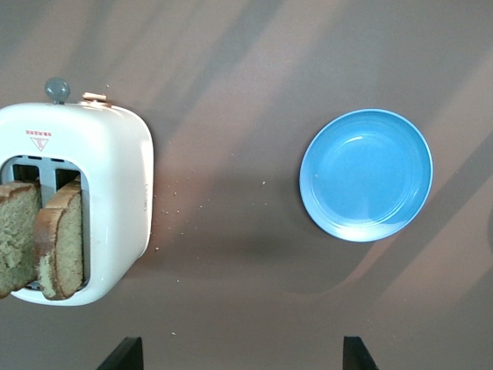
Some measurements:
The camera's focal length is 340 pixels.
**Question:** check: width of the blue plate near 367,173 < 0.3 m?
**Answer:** yes

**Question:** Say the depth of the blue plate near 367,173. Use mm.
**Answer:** Its depth is about 521 mm.

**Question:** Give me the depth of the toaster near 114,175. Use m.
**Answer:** The camera is 0.360 m from the toaster near 114,175.

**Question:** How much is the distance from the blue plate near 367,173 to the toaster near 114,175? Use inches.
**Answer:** Roughly 14.0 in in a straight line.

